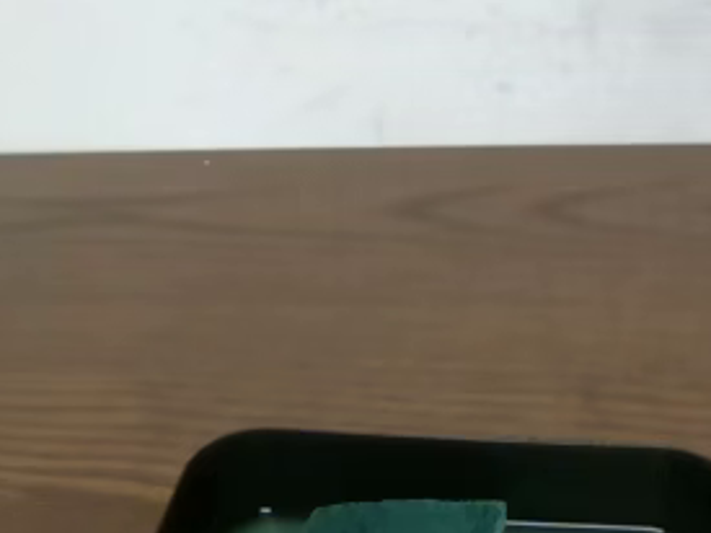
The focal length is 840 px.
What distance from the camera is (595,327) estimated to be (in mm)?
416

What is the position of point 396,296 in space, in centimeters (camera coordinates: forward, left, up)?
(45.3, -2.3, -1.7)

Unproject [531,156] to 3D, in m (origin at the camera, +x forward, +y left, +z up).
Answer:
(0.593, -0.124, 0.077)

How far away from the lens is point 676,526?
0.29 metres

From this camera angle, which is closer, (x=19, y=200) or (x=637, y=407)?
(x=637, y=407)

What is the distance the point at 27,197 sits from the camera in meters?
0.59

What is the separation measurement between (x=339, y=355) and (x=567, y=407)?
112mm

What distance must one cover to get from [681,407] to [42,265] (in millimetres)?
367

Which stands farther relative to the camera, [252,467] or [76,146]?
[76,146]

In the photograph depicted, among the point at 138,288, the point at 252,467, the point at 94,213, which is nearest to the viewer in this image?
the point at 252,467

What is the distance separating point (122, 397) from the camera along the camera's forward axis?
393 millimetres

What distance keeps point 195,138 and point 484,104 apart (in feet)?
0.71

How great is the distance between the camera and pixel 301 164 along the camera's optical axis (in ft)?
2.00

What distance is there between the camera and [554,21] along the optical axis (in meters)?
0.56

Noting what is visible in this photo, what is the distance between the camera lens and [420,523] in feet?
0.89

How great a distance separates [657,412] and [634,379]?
2.4 cm

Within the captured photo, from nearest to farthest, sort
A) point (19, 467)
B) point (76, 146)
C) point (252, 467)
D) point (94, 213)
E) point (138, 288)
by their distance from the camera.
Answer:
1. point (252, 467)
2. point (19, 467)
3. point (138, 288)
4. point (94, 213)
5. point (76, 146)

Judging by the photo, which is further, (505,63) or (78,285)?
(505,63)

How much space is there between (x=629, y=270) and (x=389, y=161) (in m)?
0.21

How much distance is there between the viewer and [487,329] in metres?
0.42

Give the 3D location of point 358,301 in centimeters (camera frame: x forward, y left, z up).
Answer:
(45.0, -0.2, -1.9)

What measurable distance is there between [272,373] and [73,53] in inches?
13.33

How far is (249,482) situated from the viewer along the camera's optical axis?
0.31 meters
